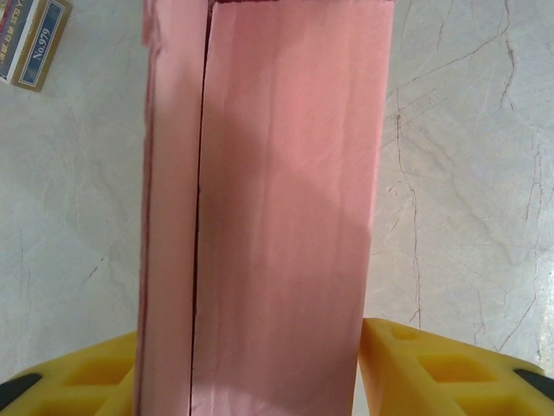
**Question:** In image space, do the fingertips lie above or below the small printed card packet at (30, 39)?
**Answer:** Below

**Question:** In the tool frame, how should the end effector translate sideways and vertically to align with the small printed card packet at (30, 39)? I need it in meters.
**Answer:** Left by 0.140 m / up by 0.075 m

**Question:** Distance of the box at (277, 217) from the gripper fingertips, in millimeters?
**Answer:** 39 mm

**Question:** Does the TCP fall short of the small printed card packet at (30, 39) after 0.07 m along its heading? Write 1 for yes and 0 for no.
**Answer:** 1

